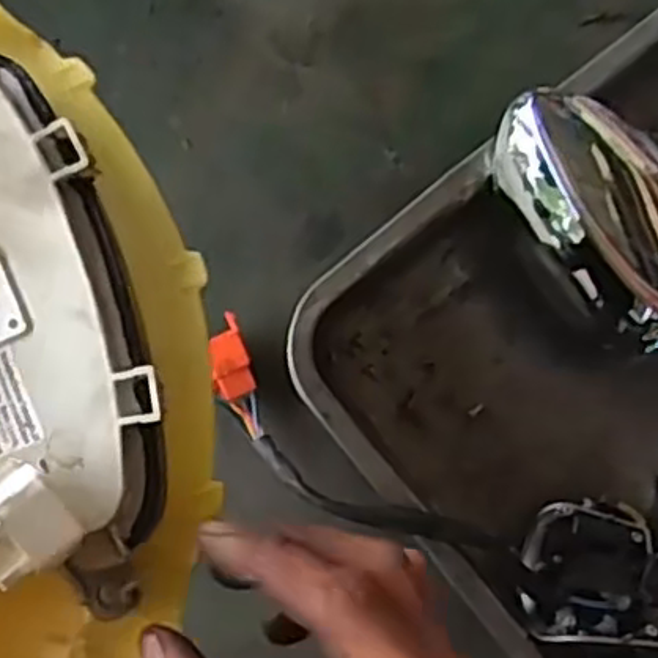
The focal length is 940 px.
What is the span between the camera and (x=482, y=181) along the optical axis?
0.47 metres

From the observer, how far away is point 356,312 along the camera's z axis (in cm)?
48.9

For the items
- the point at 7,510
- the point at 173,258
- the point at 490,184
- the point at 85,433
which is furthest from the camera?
the point at 490,184

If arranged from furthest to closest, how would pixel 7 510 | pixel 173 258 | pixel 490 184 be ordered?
pixel 490 184, pixel 173 258, pixel 7 510

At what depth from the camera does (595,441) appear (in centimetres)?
50.8

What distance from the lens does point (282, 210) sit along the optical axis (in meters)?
0.50

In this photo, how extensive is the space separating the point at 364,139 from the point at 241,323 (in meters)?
0.12

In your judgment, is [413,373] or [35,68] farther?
[413,373]

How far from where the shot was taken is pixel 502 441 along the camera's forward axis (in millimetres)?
509

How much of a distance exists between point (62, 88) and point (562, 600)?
0.33 m

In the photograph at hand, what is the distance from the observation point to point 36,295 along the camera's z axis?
0.27 meters

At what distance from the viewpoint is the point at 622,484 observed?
0.51 m

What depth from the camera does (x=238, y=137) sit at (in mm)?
496

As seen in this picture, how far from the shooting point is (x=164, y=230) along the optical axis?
0.30 m

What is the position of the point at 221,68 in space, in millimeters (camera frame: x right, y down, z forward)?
(-56, -130, 498)

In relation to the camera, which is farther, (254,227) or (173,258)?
(254,227)

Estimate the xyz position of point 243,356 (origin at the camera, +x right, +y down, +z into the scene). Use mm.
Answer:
(-43, 15, 462)

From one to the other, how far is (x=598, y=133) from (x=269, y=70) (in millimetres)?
167

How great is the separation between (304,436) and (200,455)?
18.9 cm

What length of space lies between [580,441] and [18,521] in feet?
1.16

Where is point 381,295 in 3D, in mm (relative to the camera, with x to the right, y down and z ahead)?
(26, -16, 493)

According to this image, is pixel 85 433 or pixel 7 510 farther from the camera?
pixel 85 433

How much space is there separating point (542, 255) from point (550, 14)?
0.13 meters
